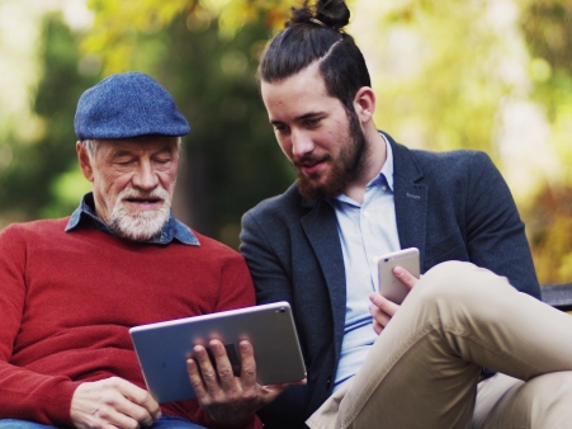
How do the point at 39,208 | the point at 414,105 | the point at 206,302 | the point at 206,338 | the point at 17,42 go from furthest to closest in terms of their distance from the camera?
1. the point at 39,208
2. the point at 17,42
3. the point at 414,105
4. the point at 206,302
5. the point at 206,338

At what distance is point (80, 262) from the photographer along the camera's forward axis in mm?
3904

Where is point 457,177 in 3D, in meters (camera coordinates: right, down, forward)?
(0.58, -0.13, 4.07)

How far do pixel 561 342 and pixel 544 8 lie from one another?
5512 millimetres

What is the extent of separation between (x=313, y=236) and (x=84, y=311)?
2.70 ft

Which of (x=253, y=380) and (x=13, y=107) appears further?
(x=13, y=107)

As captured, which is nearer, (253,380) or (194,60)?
(253,380)

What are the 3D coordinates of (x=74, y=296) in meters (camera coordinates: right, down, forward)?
(-0.68, 0.26, 3.84)

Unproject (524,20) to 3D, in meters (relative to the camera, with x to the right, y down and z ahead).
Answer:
(1.71, -1.39, 8.61)

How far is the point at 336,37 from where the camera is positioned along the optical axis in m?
4.21

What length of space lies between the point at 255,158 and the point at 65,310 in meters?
11.0

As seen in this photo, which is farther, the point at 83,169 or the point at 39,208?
the point at 39,208

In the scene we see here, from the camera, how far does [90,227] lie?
4055mm

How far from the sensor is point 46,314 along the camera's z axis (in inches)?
150

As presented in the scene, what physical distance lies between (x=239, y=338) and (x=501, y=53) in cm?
613

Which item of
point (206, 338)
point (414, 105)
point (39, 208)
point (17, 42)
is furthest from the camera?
point (39, 208)

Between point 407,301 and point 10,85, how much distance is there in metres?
9.52

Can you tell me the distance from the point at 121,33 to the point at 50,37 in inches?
267

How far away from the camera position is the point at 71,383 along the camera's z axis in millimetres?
3456

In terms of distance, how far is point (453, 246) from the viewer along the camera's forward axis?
398 centimetres

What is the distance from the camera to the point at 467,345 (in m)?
3.19

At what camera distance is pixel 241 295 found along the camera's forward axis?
4.02m

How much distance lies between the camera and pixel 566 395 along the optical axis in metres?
3.08
